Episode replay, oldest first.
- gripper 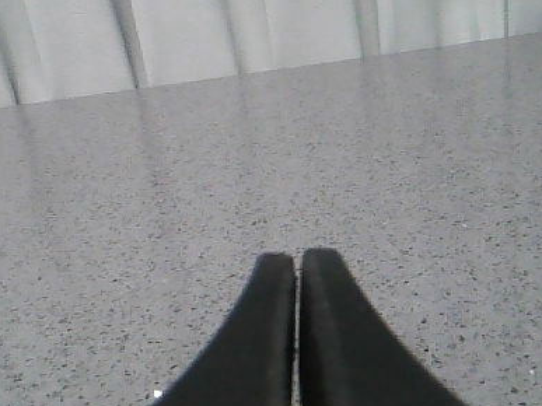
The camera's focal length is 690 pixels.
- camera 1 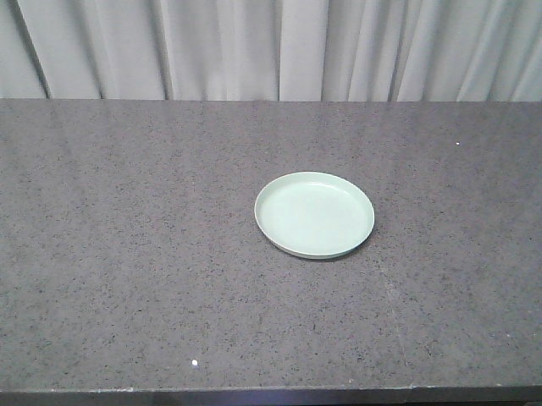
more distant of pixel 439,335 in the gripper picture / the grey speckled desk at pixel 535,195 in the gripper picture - The grey speckled desk at pixel 535,195 in the gripper picture
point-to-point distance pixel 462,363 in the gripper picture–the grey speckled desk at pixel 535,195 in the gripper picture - 164 millimeters
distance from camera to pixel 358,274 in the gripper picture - 368 millimeters
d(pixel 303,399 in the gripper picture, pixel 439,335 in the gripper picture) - 214 millimeters
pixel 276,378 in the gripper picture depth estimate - 81 millimeters
